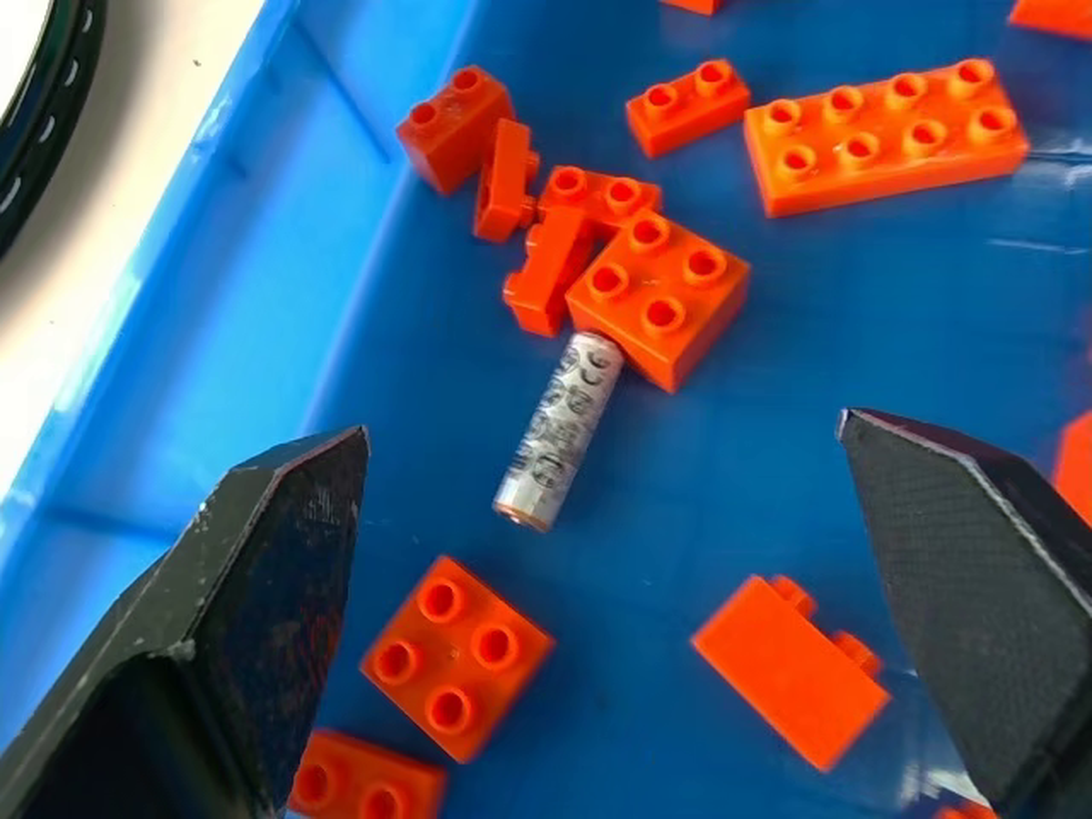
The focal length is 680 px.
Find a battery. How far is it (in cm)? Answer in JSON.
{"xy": [555, 442], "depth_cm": 14.3}
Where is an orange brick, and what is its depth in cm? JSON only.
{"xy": [911, 132], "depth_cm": 15.4}
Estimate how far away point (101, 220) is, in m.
0.203
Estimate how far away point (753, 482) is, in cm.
14.3
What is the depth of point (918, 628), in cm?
8.1
